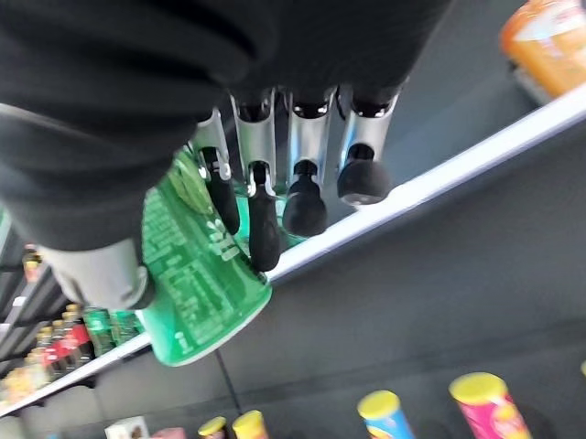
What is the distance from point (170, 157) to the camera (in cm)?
6.6

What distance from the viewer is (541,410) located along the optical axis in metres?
0.40

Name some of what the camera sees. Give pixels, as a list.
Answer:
- green can (198, 275)

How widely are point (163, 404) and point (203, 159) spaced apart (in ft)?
3.40

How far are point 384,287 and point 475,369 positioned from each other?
7.03 inches

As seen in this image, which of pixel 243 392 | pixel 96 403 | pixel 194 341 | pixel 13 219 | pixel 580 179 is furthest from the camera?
pixel 96 403

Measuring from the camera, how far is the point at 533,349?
40.8 cm

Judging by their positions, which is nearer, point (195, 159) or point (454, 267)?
point (195, 159)

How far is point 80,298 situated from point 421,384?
0.56 meters

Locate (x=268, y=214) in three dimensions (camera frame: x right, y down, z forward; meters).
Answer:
(-0.005, -0.008, 0.127)

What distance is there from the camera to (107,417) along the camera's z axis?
1.14m

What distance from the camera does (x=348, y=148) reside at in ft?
0.36

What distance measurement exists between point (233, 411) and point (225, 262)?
0.77 m

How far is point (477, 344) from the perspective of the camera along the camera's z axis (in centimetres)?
44.9

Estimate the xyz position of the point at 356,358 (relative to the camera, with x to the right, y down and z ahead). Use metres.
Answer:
(0.150, 0.242, 0.562)

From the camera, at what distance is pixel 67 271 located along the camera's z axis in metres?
0.08

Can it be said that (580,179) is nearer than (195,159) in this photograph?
No

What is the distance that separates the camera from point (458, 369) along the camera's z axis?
0.46 m
